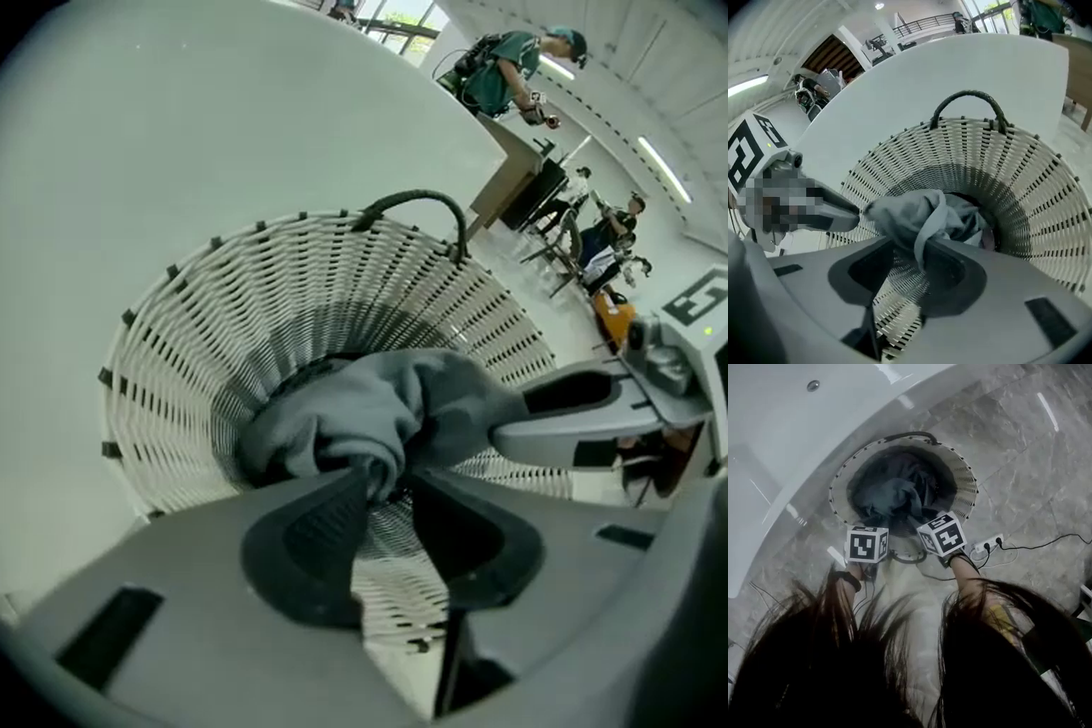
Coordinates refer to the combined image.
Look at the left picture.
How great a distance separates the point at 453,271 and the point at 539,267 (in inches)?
101.65

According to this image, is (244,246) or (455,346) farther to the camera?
(455,346)

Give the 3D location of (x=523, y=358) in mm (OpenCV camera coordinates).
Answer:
(234, -9, 262)

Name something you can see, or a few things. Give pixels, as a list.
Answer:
- cloth [369,406]

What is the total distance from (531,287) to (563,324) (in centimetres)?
48.1

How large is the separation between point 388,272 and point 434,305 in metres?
0.093

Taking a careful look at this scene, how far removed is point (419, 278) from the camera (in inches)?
11.28

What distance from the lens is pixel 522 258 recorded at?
1671mm

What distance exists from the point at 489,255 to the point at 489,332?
150.5 centimetres

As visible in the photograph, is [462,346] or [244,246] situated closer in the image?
[244,246]

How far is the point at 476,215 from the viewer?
1.122 m

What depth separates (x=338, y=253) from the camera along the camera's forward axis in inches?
9.05

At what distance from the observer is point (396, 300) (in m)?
0.330

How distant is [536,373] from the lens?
0.820 feet

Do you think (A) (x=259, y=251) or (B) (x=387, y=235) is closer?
(A) (x=259, y=251)

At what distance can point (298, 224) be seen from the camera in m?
0.169

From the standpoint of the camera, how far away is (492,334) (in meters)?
0.290

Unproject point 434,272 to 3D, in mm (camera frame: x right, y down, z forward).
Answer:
(96, -129, 274)
